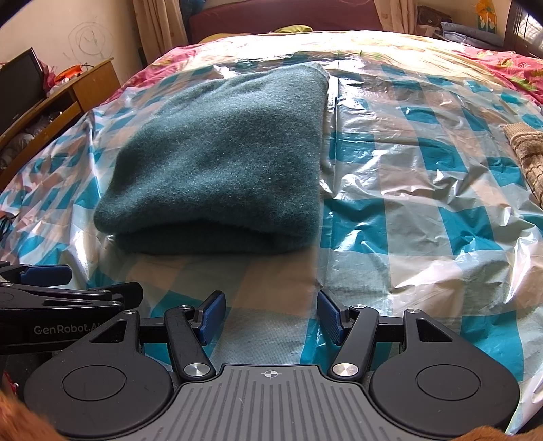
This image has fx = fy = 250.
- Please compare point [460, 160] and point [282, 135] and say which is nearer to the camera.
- point [282, 135]
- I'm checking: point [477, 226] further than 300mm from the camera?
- no
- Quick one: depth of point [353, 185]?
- approx. 224mm
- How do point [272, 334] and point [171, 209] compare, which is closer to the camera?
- point [272, 334]
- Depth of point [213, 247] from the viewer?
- approx. 195mm
